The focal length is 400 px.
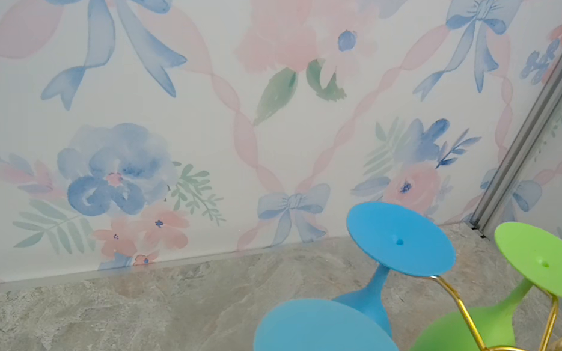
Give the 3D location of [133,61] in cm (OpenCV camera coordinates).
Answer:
(-17.9, -12.4, 51.3)

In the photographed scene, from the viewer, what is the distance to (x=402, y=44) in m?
0.661

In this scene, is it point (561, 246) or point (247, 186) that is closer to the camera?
point (561, 246)

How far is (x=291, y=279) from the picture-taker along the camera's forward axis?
65.4cm

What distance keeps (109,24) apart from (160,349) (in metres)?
0.372

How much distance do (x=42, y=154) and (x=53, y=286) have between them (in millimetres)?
177

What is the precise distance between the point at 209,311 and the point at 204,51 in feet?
1.082

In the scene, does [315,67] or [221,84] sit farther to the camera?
[315,67]

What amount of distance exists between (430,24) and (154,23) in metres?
0.410

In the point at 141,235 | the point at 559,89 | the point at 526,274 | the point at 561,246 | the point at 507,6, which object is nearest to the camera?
the point at 526,274

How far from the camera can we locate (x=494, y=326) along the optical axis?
1.020 ft

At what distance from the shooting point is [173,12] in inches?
20.03

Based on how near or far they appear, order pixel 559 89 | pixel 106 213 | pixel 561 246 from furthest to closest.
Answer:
pixel 559 89 > pixel 106 213 > pixel 561 246

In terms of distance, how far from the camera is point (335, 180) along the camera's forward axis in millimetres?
737

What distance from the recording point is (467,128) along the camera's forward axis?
31.84 inches

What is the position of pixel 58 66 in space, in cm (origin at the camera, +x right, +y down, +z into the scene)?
(-25.5, -11.2, 48.2)

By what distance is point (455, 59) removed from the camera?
0.716 m

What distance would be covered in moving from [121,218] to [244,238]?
214 millimetres

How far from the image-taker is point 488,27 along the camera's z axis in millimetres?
713

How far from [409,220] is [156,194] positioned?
0.419m

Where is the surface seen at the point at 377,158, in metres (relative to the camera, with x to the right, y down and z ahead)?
(0.174, -0.023, 0.752)

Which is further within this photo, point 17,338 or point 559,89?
point 559,89

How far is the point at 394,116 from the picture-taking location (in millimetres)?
721
